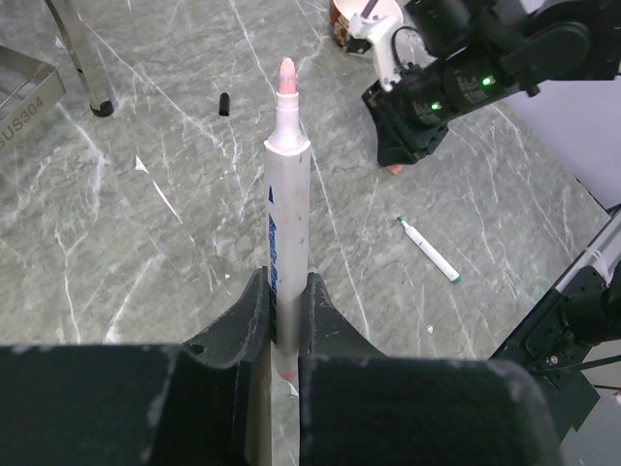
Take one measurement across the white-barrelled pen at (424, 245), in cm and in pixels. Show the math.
True span: about 11.1 cm
Edge pixels: (397, 218), (459, 281)
Span in the image = sqrt((459 - 397)^2 + (281 - 218)^2) = 88 px
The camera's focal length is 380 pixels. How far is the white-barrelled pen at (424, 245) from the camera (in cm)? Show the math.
Depth = focal length * true span / span in the image = 380 * 11.1 / 88 = 47.9 cm
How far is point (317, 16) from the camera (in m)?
0.618
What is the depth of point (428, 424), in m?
0.030
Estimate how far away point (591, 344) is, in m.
0.485
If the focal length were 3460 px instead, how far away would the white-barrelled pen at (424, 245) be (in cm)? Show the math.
Depth = focal length * true span / span in the image = 3460 * 11.1 / 88 = 436.4 cm
